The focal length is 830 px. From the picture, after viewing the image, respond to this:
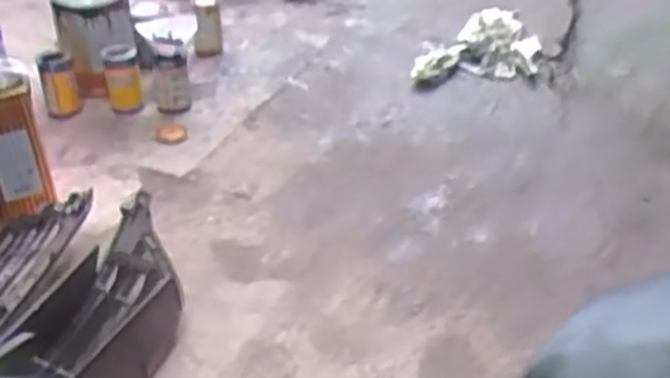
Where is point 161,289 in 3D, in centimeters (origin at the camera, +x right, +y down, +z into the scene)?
(-24.6, 14.3, 118.3)

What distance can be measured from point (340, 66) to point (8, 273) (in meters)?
0.94

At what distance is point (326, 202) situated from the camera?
152.2 centimetres

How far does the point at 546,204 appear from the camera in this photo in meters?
1.51

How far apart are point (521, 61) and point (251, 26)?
72.1cm

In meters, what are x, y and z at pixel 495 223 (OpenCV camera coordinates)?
(0.283, 0.061, 1.448)

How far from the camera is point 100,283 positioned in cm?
119.1

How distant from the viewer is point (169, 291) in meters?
1.18

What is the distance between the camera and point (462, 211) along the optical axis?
4.836 ft

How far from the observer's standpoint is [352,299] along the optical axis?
130.6 centimetres

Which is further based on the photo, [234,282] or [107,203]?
[107,203]

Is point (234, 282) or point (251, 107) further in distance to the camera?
point (251, 107)

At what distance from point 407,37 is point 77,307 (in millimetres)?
1214

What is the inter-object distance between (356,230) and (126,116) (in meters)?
0.60

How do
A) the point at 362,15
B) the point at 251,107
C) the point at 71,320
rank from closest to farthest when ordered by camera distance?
the point at 71,320, the point at 251,107, the point at 362,15

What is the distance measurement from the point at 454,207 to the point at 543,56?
2.187ft

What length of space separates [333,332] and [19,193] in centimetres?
57.7

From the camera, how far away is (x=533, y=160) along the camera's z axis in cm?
161.0

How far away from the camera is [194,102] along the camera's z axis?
5.826ft

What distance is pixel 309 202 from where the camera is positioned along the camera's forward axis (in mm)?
1518

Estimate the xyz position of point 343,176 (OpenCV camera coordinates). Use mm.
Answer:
(17, -23, 1571)

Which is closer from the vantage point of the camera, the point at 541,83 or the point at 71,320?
the point at 71,320

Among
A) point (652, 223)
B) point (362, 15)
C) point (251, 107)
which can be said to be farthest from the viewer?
point (362, 15)
